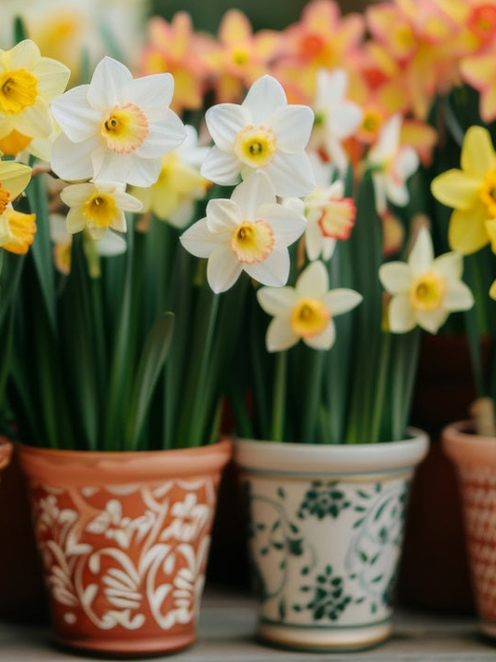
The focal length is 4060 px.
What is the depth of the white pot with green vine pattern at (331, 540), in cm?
235.0
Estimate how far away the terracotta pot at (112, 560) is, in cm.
233.0
